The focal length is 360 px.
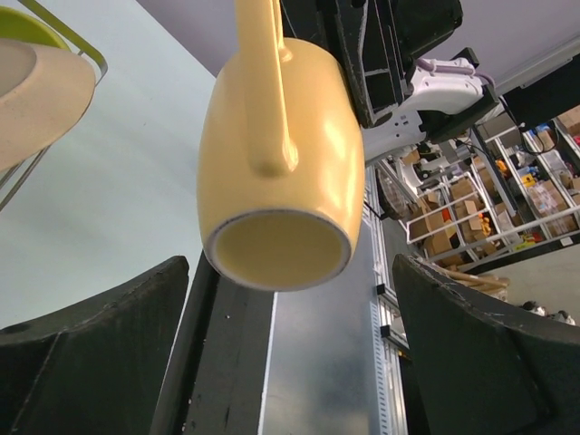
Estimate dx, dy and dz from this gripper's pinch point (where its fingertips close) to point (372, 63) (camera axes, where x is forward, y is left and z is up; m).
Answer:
(0.059, -0.049, 0.107)

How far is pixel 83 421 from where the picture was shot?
81 millimetres

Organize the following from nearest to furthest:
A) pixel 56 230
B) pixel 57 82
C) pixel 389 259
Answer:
pixel 57 82 → pixel 56 230 → pixel 389 259

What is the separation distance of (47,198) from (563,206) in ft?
14.16

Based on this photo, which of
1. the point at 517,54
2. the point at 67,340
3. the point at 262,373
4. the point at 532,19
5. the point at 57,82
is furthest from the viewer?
the point at 517,54

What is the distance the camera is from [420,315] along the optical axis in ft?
0.37

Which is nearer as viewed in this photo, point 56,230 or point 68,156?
point 56,230

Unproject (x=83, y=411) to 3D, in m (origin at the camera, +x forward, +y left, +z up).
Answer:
(0.080, 0.048, -0.045)

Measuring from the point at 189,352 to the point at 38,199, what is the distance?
25.7cm

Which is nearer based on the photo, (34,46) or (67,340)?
(67,340)

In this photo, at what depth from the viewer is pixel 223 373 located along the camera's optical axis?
0.48m

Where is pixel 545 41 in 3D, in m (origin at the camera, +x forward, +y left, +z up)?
(0.735, -0.528, 0.361)

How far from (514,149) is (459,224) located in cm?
107.1

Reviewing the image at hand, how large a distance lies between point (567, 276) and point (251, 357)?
13.665ft

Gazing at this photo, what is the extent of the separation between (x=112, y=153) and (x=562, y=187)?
4242 mm

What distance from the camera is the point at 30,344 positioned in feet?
0.21

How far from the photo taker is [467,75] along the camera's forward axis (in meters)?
0.47

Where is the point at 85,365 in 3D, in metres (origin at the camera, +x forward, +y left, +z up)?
(0.081, 0.048, -0.035)

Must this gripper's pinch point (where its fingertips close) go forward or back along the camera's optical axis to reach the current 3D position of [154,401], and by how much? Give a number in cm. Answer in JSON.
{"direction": "back", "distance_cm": 3.3}

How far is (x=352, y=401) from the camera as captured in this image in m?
0.69

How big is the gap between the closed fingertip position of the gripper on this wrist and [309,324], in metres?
0.56

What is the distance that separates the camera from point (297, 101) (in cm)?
13.2

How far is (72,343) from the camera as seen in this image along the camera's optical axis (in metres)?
0.08

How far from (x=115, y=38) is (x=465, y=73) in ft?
1.78

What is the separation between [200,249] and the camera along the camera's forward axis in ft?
1.80

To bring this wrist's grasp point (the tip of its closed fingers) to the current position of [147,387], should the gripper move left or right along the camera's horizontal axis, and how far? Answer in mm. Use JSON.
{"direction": "left", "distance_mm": 44}

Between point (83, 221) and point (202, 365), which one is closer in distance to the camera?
point (83, 221)
